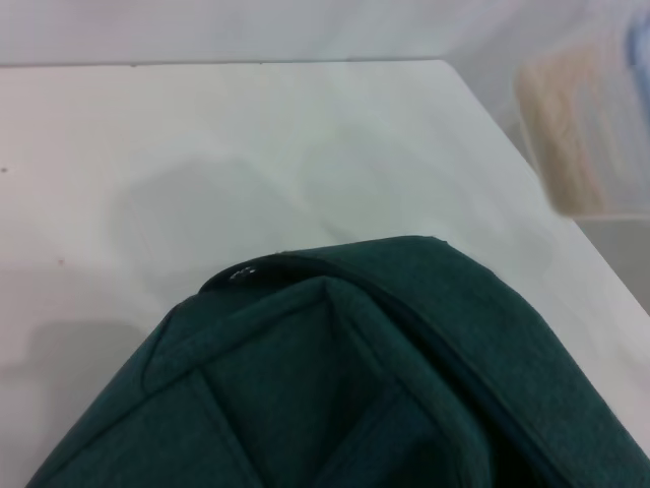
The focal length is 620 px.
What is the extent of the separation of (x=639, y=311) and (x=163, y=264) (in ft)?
1.990

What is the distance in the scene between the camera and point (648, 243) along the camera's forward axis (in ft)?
4.855

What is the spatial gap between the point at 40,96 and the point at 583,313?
545mm

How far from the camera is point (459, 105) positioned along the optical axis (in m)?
0.747

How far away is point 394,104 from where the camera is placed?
642mm

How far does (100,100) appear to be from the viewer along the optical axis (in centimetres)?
39.2

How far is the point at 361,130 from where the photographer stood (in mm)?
573

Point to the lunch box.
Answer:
[599,133]

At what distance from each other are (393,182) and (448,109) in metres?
0.209

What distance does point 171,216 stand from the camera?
37.8 cm

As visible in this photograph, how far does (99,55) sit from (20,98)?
0.062 meters

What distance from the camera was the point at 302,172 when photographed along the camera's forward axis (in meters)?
0.483

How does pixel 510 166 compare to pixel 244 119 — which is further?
pixel 510 166

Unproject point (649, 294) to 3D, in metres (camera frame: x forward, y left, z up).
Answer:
(1.540, -0.815, -0.117)

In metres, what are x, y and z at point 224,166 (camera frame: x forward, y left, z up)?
(0.432, 0.065, 0.056)

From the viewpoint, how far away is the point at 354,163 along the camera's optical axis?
21.12 inches

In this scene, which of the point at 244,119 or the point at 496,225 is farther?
the point at 496,225

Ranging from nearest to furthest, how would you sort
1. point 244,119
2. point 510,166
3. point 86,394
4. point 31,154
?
point 86,394
point 31,154
point 244,119
point 510,166
